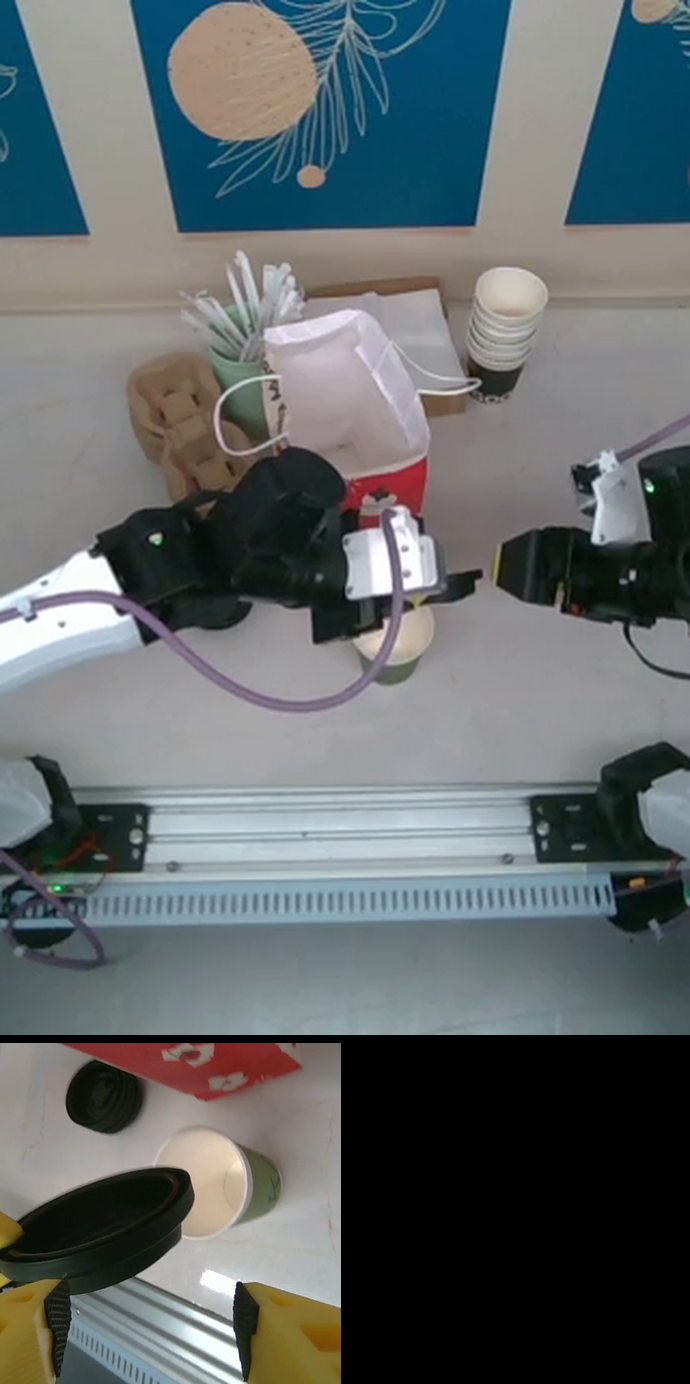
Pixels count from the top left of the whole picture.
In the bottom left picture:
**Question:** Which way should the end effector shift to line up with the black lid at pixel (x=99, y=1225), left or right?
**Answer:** left

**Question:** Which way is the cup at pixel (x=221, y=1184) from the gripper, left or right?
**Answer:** right

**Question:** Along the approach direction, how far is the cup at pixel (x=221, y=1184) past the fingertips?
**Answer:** approximately 259 mm

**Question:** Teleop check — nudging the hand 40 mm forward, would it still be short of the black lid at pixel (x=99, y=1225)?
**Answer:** yep

